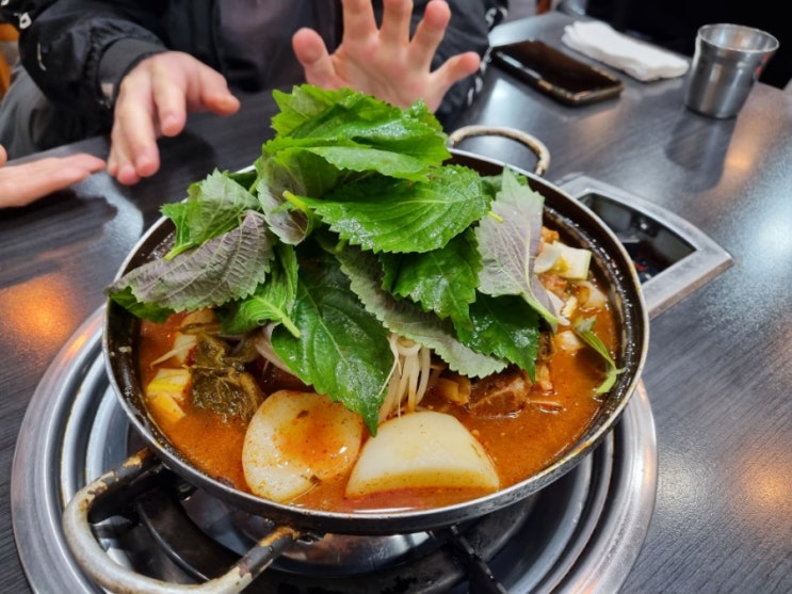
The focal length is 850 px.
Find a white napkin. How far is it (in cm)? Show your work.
Pixel: (623, 51)
Opposite edges: (564, 30), (684, 73)
Span in the image = √((684 - 564)² + (73 - 30)²) = 127 px
True span ≈ 13.3 cm
Distance from the camera = focal length × true span / span in the image = 850 × 13.3 / 127 = 89.0 cm
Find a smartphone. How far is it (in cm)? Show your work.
Pixel: (556, 73)
Opposite edges: (493, 49), (619, 94)
Span in the image = √((619 - 493)² + (94 - 49)²) = 134 px
True span ≈ 13.5 cm
Distance from the camera = focal length × true span / span in the image = 850 × 13.5 / 134 = 85.6 cm
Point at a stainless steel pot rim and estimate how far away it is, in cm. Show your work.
Pixel: (415, 515)
Opposite edges: (167, 464), (645, 327)
Span in the image = √((645 - 167)² + (464 - 327)²) = 497 px
True span ≈ 24.4 cm
Distance from the camera = focal length × true span / span in the image = 850 × 24.4 / 497 = 41.7 cm
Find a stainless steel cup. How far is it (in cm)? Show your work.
Pixel: (726, 67)
Opposite edges: (697, 112), (752, 27)
Span in the image = √((752 - 697)² + (112 - 27)²) = 101 px
True span ≈ 9.5 cm
Distance from the camera = focal length × true span / span in the image = 850 × 9.5 / 101 = 80.0 cm
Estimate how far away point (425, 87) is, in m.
0.711
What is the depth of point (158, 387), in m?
0.480
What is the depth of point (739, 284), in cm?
62.8
